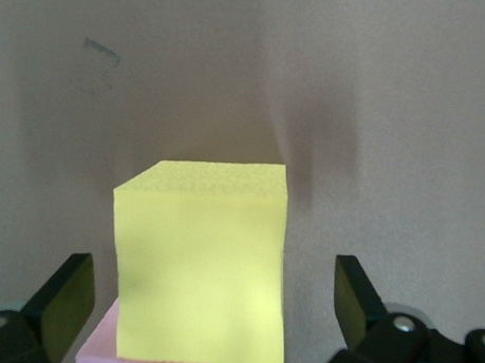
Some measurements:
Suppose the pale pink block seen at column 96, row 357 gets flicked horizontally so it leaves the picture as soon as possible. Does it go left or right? Left
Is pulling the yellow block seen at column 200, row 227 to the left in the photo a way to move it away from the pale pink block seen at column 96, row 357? No
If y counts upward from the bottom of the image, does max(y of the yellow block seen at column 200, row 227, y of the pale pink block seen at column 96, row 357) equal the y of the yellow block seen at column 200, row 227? Yes
